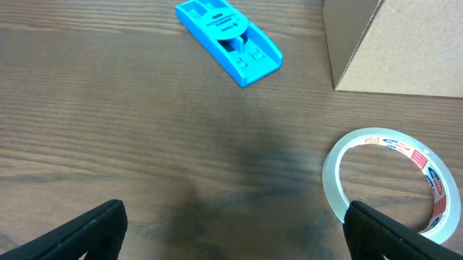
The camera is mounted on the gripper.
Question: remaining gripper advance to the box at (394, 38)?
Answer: 11.5 centimetres

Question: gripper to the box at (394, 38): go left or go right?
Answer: right

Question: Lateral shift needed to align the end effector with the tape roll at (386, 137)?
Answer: 12.8 centimetres right

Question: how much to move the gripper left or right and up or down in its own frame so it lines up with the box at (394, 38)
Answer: 12.0 centimetres right, then 5.8 centimetres up

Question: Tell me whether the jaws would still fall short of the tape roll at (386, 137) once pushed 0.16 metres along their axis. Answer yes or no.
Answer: no

